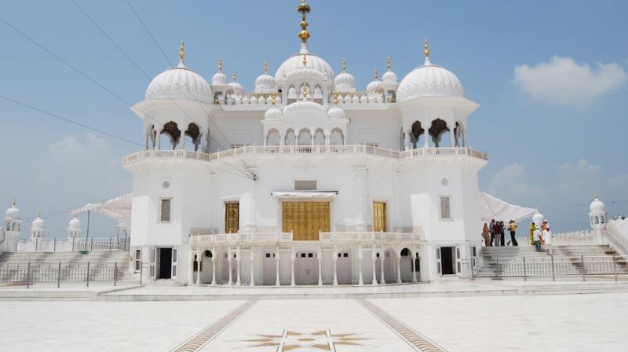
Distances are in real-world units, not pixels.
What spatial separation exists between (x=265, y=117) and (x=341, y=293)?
46.0 ft

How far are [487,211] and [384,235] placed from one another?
1881 centimetres

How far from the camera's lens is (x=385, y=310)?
14.7 m

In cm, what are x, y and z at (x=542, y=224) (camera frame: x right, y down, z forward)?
(1515, 321, 3328)

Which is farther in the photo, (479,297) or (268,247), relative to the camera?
(268,247)

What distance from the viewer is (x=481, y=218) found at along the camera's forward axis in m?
42.8

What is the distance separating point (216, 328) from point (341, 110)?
69.1ft

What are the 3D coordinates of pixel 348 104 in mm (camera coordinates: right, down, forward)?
(2322, -4775, 33312)

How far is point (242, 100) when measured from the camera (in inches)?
1326

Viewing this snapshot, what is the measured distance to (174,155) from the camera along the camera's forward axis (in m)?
30.2

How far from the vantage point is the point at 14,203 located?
1380 inches

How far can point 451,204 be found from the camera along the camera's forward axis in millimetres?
29688

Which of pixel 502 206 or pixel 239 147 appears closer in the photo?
pixel 239 147

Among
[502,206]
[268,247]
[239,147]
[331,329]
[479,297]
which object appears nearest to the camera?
[331,329]

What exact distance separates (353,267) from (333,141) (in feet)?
30.5

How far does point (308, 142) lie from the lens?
33.5 metres

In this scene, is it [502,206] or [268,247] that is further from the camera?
[502,206]

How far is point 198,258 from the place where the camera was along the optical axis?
28312mm

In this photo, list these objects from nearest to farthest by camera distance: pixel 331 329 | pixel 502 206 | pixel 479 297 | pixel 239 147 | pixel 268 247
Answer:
pixel 331 329 → pixel 479 297 → pixel 268 247 → pixel 239 147 → pixel 502 206

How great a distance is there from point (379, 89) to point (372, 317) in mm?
24110

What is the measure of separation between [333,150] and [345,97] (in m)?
6.46

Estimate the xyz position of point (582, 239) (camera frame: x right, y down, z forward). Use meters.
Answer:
(17.37, 4.08, 32.38)

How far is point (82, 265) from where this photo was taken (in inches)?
1183
